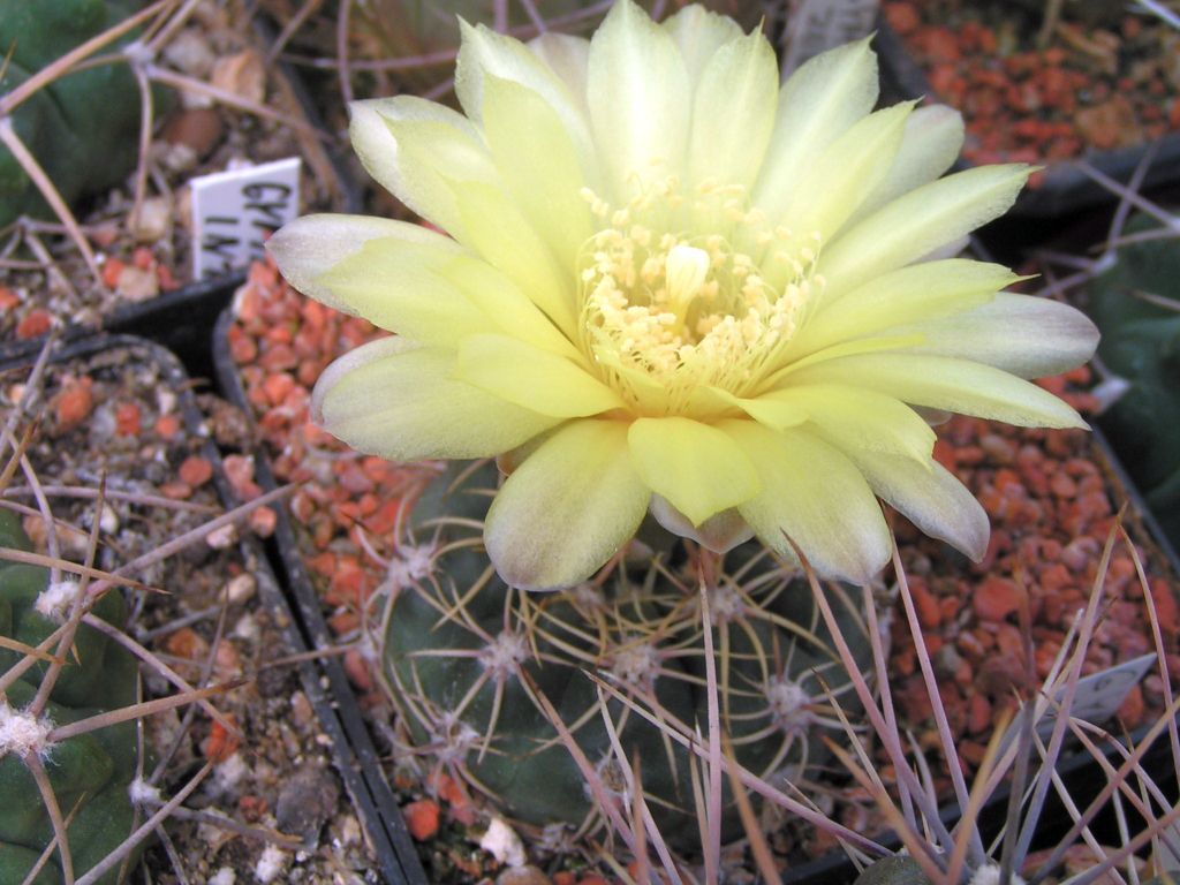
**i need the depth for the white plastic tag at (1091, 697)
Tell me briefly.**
7.0 inches or so.

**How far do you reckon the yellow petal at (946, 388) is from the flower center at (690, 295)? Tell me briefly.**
Somewhere around 1.0 inches.

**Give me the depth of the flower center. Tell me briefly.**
Around 5.9 inches.

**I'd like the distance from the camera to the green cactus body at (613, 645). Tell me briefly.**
It's about 6.0 inches away.

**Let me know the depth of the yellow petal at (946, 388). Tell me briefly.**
That's 5.3 inches.

